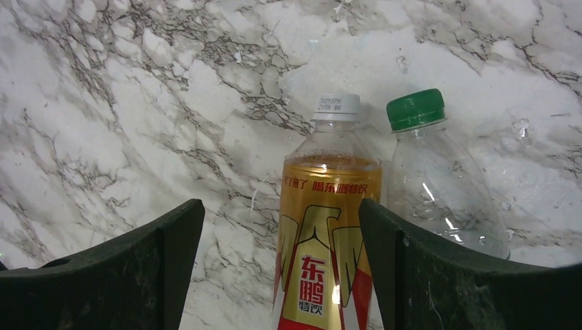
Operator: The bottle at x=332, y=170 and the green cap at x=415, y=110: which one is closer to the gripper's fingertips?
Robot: bottle
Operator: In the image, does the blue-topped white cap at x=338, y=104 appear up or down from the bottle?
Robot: up
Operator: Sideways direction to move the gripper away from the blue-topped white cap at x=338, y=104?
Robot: left
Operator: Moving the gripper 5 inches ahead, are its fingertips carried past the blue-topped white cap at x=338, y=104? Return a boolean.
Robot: true
